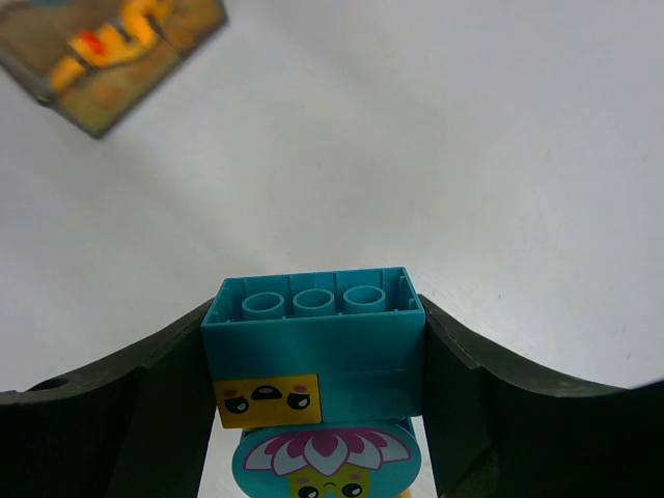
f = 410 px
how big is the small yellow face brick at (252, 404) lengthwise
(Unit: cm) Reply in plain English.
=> It's 3 cm long.
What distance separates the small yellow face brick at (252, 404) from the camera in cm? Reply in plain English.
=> About 12 cm from the camera.
